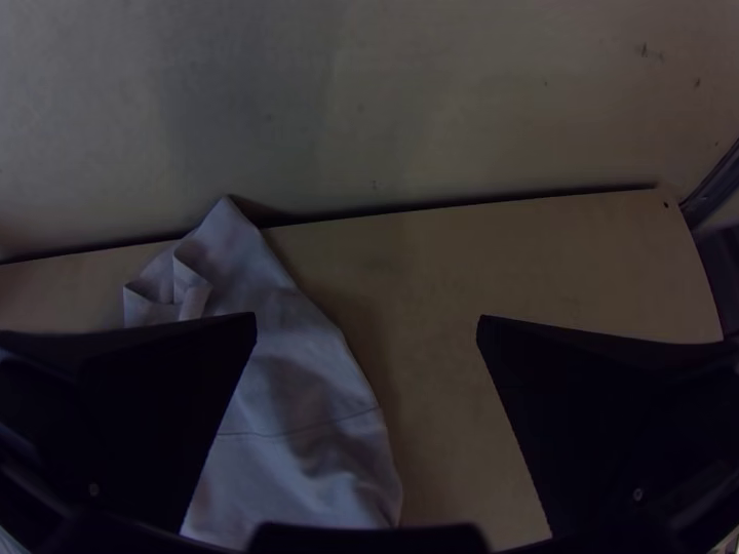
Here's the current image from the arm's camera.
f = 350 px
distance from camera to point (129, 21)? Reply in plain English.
That's 10.6 centimeters.
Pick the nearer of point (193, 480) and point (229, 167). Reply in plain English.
Point (193, 480) is closest.
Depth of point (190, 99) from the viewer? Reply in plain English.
About 16.0 centimeters.
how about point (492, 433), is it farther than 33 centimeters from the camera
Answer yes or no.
no
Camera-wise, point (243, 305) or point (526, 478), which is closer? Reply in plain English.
Point (526, 478) is closer.
